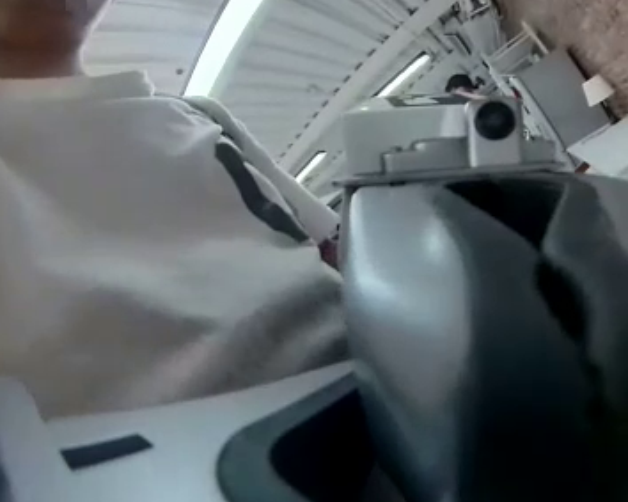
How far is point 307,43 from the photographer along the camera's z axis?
2226mm

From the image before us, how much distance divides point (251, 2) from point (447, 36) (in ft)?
10.04

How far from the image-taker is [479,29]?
7.753ft

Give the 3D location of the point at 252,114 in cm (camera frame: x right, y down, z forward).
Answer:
(-75.5, -153.3, 291.7)

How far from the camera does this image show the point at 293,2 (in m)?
1.69

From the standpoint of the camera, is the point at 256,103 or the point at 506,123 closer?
the point at 506,123

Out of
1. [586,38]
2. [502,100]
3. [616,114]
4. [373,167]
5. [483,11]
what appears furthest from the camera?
[483,11]

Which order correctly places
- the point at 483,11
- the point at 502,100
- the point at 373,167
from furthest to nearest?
the point at 483,11, the point at 373,167, the point at 502,100

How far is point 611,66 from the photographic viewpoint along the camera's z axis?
818mm

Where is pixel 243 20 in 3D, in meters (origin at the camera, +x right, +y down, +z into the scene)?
(-0.513, -1.382, 1.357)

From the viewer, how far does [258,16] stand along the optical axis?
1.44 m

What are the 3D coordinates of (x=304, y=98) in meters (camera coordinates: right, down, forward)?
(-0.194, -1.902, 3.128)

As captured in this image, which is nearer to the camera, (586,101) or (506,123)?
(506,123)

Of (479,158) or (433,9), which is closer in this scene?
(479,158)

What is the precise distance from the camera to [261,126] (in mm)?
3259

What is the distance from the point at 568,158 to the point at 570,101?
502 millimetres

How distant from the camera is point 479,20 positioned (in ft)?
7.15

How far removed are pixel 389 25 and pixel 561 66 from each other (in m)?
1.94

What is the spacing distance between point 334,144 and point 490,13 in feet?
9.60

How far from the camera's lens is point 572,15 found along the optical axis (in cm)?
85.7

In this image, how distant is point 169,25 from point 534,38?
327.7 centimetres

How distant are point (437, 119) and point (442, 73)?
196.19 inches

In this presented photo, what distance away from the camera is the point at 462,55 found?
3.21m
